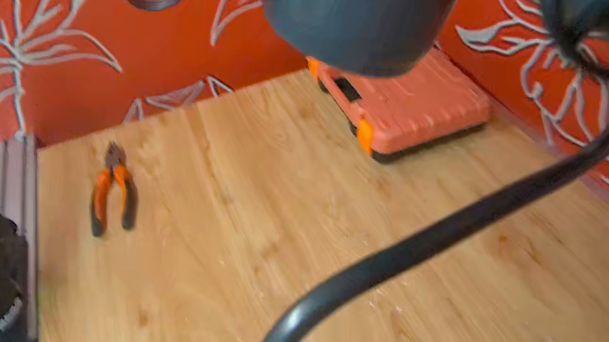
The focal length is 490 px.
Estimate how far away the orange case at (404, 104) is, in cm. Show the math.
Physical size: about 20.8 cm
Edges: (343, 110), (487, 98)
Size in pixels = sqrt((487 - 343)^2 + (110 - 98)^2) = 144 px
Distance = focal length * physical size / size in pixels = 490 * 20.8 / 144 = 70.8 cm
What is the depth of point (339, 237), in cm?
62.0
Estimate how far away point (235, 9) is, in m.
0.84
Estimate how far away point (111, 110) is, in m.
0.86
